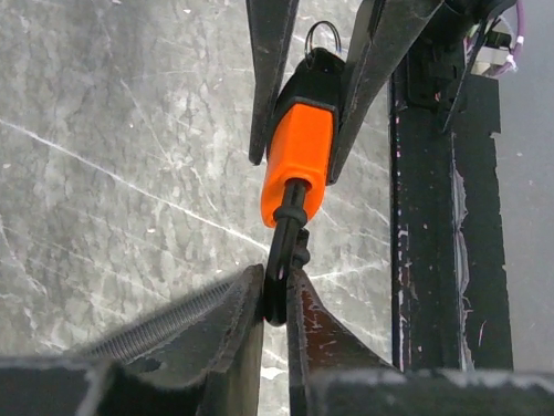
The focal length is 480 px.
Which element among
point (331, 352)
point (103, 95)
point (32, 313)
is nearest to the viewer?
point (331, 352)

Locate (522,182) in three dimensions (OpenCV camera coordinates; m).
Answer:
(0.266, -0.028, 0.505)

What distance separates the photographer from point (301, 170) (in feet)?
0.49

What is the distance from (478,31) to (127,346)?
43.1 centimetres

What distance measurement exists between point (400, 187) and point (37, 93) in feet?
1.15

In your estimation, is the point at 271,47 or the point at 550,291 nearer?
the point at 271,47

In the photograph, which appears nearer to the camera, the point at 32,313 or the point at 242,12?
the point at 32,313

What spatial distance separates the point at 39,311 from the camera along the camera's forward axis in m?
0.39

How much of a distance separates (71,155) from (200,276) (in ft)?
0.51

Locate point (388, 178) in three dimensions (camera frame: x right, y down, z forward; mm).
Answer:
(113, -29, 478)

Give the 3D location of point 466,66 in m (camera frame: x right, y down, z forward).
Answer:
(0.208, -0.155, 0.519)

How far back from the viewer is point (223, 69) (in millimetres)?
474

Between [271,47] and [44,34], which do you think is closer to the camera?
[271,47]

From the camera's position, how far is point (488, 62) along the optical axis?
532 mm

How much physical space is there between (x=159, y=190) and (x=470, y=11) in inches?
13.40

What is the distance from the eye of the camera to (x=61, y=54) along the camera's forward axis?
446 millimetres

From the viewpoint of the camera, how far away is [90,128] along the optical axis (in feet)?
1.42

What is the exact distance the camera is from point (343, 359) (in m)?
0.08

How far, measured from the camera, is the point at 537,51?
0.56 m

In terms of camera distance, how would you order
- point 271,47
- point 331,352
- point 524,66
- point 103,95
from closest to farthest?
point 331,352 < point 271,47 < point 103,95 < point 524,66

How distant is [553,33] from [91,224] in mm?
567

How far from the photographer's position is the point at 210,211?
0.43 meters

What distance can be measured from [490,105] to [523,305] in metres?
0.22
